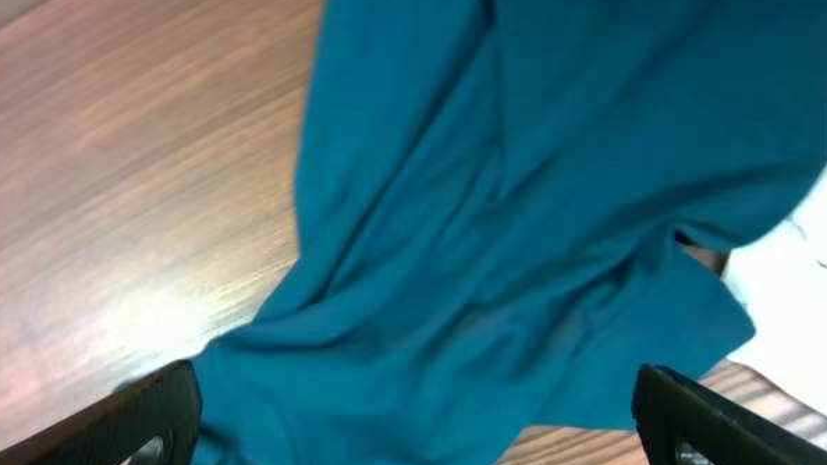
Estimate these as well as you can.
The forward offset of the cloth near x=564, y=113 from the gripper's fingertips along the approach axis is 29.2 cm.
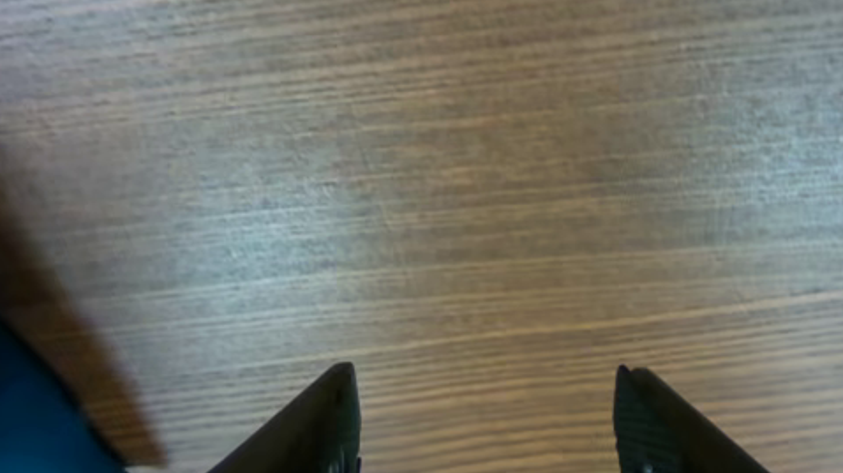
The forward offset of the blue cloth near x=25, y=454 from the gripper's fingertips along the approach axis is 5.1 cm.
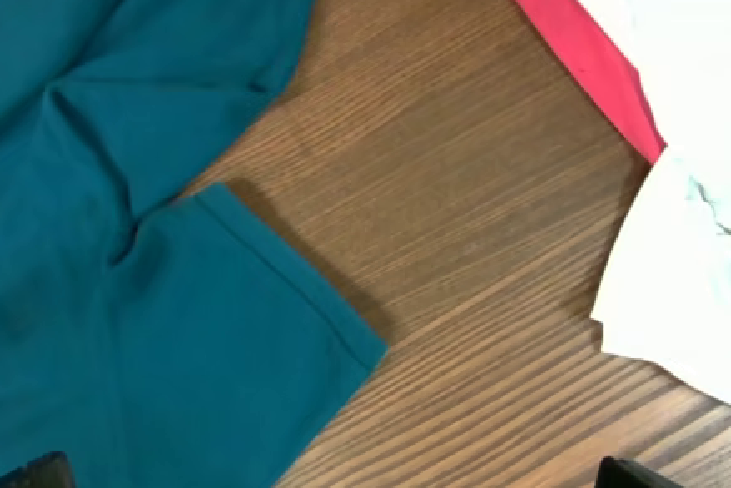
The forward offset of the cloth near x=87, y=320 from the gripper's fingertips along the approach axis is 23.6 cm.
